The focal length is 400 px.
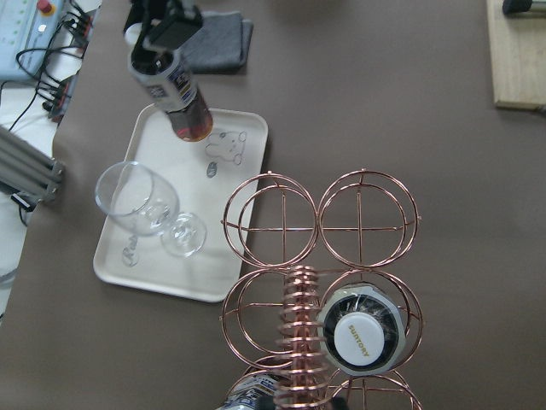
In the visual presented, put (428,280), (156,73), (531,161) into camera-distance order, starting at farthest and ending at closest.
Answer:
1. (531,161)
2. (428,280)
3. (156,73)

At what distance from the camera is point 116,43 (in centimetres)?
72.6

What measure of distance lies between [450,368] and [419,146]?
0.318 m

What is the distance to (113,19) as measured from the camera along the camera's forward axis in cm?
74.5

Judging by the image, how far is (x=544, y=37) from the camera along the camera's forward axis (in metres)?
0.638

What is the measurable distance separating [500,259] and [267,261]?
324mm

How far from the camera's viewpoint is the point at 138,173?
42.8cm

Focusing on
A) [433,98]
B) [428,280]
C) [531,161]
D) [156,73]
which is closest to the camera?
[156,73]

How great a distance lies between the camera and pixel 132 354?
553mm

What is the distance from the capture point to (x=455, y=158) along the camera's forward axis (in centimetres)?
59.9

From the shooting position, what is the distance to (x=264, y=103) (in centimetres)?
65.9

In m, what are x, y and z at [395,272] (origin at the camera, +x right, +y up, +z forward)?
(0.171, -0.092, 0.556)

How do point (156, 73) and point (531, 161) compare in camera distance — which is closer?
point (156, 73)

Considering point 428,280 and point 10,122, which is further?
point 10,122

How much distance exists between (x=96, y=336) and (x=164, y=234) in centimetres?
17.0

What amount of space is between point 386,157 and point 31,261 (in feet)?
1.864

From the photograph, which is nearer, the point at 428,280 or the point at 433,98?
the point at 428,280

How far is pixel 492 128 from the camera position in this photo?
0.608m

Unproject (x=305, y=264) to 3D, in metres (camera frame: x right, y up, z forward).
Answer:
(0.047, -0.082, 0.572)

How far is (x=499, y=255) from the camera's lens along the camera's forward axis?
0.549 meters

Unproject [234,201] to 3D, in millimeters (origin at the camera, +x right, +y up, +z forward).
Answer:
(-60, 9, 609)

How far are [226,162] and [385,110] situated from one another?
0.875ft

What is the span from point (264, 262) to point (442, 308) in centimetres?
25.2
